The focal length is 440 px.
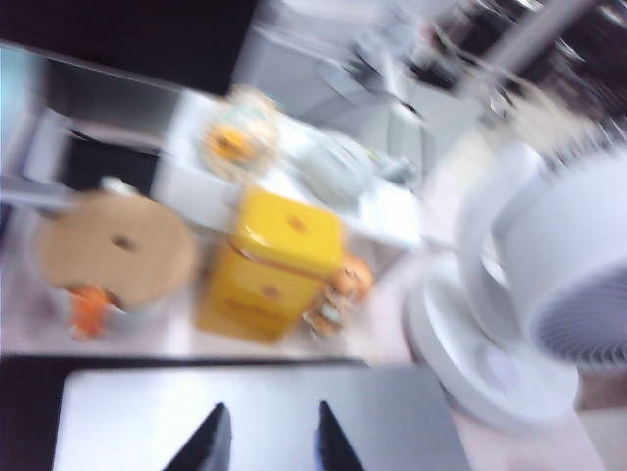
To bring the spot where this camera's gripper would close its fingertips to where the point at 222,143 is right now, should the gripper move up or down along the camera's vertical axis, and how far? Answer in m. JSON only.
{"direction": "up", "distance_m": 0.104}

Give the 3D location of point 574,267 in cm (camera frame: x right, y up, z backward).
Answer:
(18.9, -2.5, -33.2)

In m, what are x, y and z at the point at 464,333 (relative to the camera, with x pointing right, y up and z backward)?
(0.155, -0.105, -0.476)

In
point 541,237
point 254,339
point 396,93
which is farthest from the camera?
point 396,93

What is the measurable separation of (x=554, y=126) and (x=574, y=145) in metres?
2.760

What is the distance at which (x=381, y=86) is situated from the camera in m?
0.510

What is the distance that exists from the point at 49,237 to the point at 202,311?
5.17 inches

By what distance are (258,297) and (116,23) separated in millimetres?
211

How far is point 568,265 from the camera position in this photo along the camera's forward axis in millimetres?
336

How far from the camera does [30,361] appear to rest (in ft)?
1.039

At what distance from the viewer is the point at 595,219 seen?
328 millimetres

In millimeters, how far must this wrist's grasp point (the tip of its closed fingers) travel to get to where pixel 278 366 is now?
305

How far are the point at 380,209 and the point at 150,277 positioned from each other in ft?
0.692

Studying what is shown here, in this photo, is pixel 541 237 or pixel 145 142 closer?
pixel 541 237

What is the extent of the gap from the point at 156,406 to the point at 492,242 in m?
0.331

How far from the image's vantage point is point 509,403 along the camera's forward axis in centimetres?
44.1

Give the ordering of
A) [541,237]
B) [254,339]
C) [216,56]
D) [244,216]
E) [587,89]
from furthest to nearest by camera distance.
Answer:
[587,89] > [254,339] > [541,237] > [244,216] > [216,56]

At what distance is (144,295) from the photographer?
30.3 centimetres

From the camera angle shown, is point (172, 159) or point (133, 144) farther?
point (133, 144)

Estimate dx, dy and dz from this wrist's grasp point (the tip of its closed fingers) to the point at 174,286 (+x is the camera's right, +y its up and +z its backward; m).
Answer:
(-0.094, 0.000, -0.224)

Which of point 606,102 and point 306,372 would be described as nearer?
point 306,372

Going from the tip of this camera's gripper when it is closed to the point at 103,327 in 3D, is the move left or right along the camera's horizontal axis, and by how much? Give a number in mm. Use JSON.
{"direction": "left", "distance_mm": 137}

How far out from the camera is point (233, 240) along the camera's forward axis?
0.320 metres

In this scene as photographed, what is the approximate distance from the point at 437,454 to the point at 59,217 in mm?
362

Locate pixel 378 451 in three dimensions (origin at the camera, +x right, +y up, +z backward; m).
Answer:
(0.050, -0.182, -0.374)

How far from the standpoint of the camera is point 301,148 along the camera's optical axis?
1.302 ft

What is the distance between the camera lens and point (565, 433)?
0.504 meters
